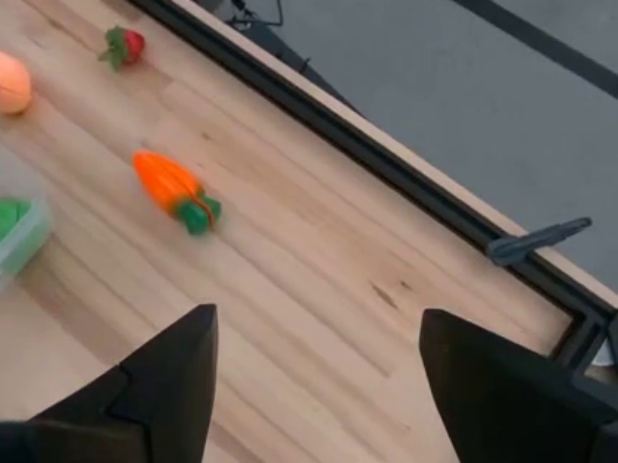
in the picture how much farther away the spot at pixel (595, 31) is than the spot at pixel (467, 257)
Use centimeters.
107.8 cm
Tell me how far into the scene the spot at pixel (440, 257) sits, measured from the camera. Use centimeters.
42.2 cm
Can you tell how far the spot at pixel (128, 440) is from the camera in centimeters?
5.2 cm
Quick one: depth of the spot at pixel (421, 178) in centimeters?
43.0 cm
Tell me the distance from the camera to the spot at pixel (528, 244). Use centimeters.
39.6 cm
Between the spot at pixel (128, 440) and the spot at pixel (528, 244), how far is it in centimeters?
39.5 cm
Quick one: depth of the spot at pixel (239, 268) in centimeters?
40.9 cm
